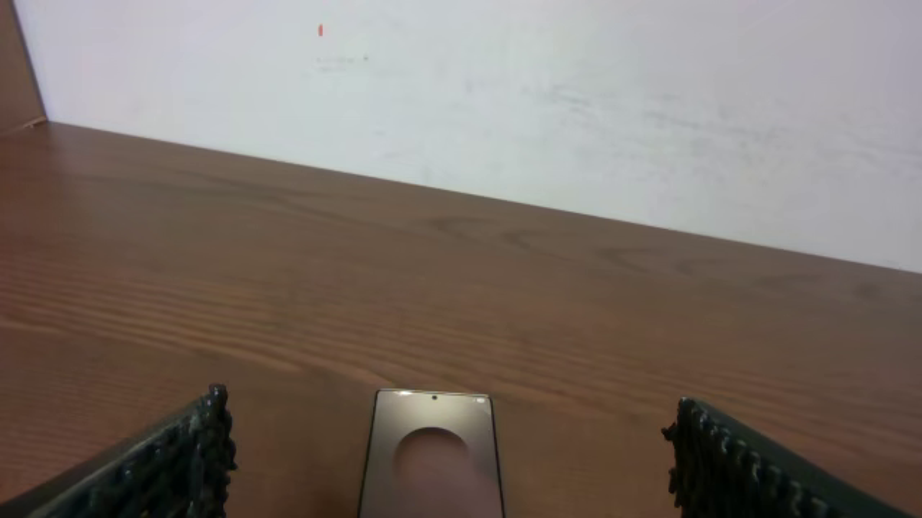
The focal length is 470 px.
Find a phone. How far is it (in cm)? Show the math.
Pixel: (430, 479)
Opposite edges: (366, 453), (497, 453)
Apparent size = 497 - 366 = 131 px
True size ≈ 7.9 cm
Depth = focal length * true size / apparent size = 470 * 7.9 / 131 = 28.3 cm
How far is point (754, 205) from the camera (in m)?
0.60
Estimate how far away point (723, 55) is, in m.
0.52
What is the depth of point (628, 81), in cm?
53.2
